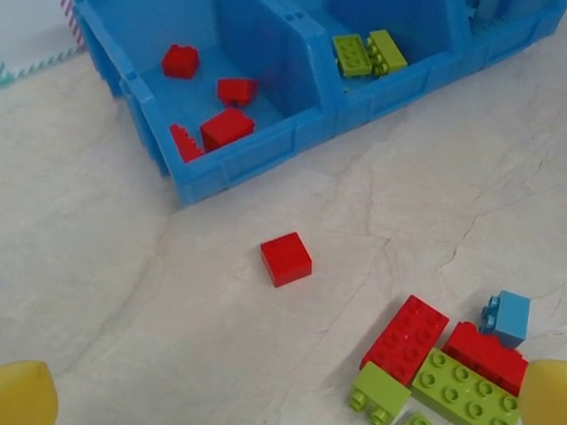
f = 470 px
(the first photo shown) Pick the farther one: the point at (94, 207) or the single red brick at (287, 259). The point at (94, 207).
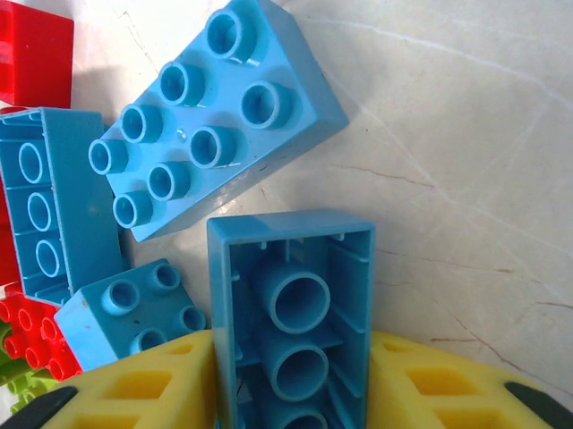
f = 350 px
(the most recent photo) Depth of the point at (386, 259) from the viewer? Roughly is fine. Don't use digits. Eighty-five millimetres.
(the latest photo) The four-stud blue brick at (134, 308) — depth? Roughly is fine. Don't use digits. Ninety-nine millimetres.
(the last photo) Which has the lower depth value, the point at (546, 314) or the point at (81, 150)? The point at (546, 314).
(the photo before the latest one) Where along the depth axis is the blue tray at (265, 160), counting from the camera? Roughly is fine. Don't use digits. Four hundred seven millimetres.
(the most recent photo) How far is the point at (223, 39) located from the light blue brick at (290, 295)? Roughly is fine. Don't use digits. Fifty-seven millimetres.
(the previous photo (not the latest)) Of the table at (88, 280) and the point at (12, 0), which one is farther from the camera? The point at (12, 0).
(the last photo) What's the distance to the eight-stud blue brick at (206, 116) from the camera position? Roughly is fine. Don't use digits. Seventy-nine millimetres.
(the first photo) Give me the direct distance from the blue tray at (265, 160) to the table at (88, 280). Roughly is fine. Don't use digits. One hundred seventy-six millimetres.
